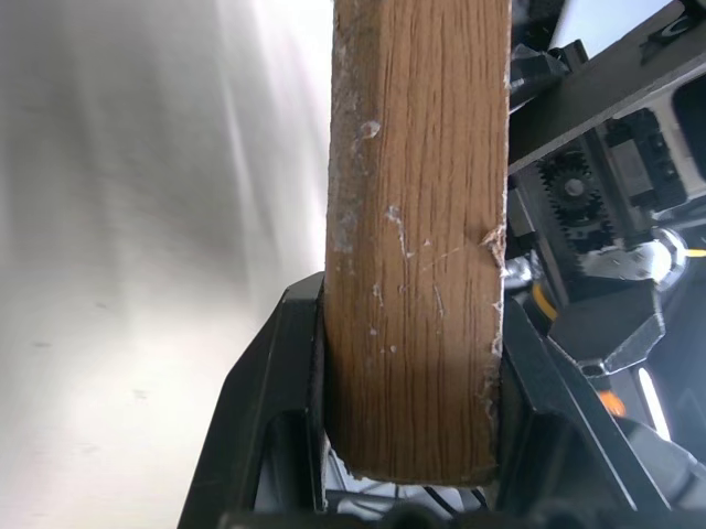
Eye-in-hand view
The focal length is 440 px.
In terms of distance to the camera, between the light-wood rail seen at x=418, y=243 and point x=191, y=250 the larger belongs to point x=191, y=250.
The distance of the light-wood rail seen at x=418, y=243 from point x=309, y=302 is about twenty-four millimetres.
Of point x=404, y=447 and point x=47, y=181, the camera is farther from point x=47, y=181.
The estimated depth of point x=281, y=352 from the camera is sixty-six millimetres.
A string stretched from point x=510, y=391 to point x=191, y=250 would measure one hundred forty-one millimetres.
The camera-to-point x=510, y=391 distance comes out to sixty-three millimetres.
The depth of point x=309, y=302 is seventy-seven millimetres.
